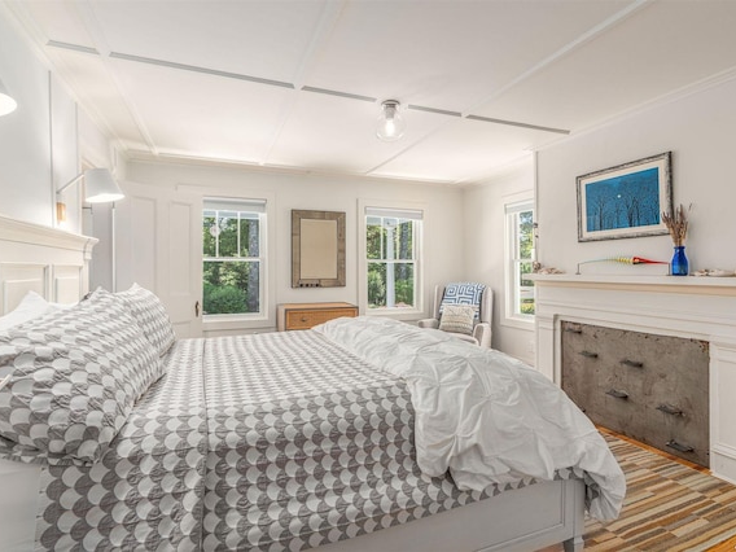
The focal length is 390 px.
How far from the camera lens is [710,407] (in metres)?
2.44

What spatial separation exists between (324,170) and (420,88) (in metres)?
2.27

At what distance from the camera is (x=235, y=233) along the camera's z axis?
15.3 ft

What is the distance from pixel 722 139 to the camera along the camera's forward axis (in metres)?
2.43

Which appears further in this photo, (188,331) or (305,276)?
(305,276)

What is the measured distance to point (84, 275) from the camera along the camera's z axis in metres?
2.76

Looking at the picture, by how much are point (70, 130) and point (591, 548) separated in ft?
12.5

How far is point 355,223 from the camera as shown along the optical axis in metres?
5.05

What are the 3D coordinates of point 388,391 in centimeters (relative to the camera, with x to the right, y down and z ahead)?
(8, 45, 152)

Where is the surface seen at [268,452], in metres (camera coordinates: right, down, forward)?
(-0.32, 0.57, 1.26)

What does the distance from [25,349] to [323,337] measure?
1726 mm

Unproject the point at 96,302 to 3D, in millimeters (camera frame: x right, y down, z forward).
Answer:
(-1141, 112, 1645)

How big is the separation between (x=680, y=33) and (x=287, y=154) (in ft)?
10.4

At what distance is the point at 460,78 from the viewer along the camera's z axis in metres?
2.47

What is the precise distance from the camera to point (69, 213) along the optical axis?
2601 millimetres

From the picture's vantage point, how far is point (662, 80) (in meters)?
2.51

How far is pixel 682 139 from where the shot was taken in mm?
2654

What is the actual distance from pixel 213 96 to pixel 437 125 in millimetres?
1736

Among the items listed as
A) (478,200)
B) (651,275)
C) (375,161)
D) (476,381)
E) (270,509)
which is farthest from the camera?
(478,200)

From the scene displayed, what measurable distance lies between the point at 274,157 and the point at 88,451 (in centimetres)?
357

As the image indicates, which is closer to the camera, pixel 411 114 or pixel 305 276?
pixel 411 114

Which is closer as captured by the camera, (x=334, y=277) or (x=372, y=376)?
(x=372, y=376)

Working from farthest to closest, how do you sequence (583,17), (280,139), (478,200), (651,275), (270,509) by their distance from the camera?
(478,200) > (280,139) > (651,275) > (583,17) > (270,509)
